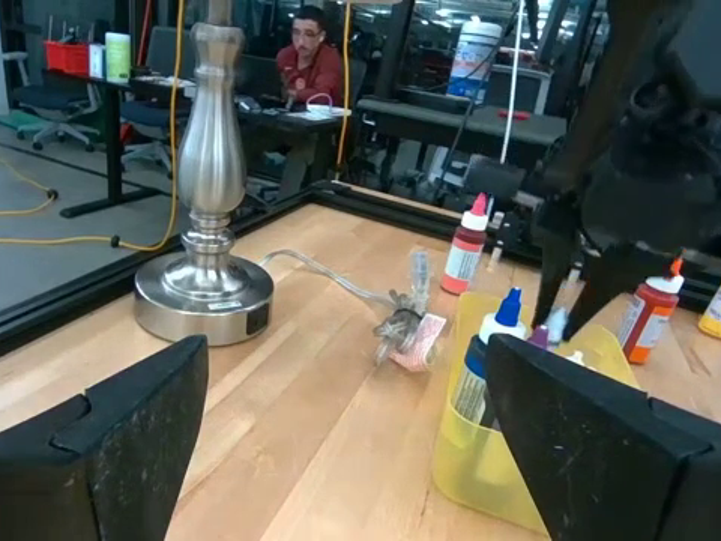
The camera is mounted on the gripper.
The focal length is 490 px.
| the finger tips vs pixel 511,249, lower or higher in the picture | lower |
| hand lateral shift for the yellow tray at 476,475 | 3.4 inches right |
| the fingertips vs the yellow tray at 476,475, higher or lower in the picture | higher |
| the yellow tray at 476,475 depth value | 10.7 inches |
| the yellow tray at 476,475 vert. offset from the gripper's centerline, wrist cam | 5.6 inches down |
